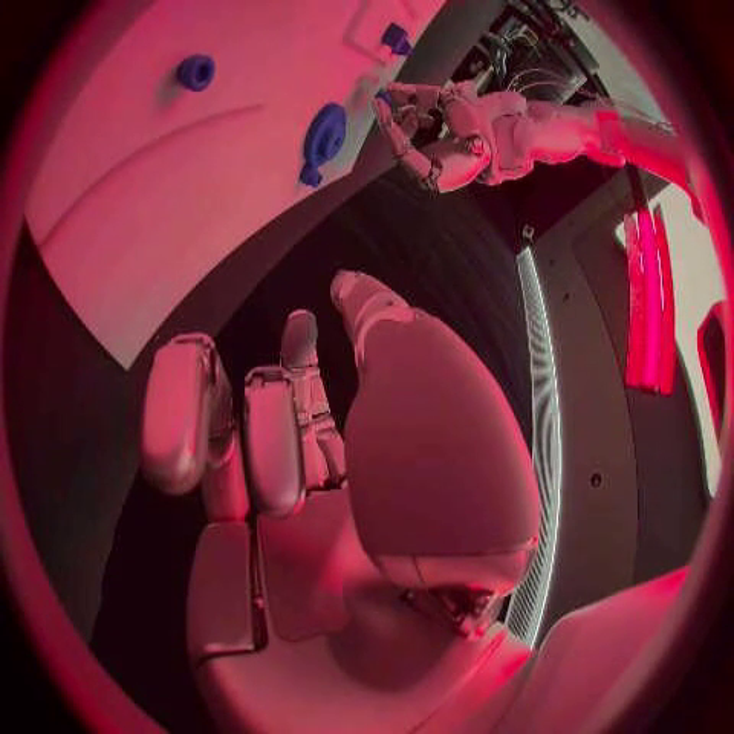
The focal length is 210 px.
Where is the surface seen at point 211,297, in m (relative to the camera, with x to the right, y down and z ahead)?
(-0.162, -0.060, 0.184)

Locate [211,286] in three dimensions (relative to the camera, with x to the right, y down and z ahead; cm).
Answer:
(-15.5, -6.6, 17.5)

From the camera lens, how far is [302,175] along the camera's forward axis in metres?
0.185

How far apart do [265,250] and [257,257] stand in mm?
15

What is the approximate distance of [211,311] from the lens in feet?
0.645

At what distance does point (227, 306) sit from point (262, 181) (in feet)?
0.448

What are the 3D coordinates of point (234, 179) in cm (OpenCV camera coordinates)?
(-9.5, -11.2, 11.3)

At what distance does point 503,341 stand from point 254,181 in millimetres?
1680

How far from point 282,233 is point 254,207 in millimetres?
107

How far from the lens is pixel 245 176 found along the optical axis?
12.1 centimetres

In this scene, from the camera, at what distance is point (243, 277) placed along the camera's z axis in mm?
229

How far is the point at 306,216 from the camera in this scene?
29.3 centimetres

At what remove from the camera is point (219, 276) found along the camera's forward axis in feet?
0.587

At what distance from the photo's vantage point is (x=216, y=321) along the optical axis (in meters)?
0.218

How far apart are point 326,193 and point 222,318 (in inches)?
9.07

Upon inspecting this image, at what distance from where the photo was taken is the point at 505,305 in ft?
4.794

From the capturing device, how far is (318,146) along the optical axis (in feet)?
0.540

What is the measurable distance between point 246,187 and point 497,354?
157.2cm
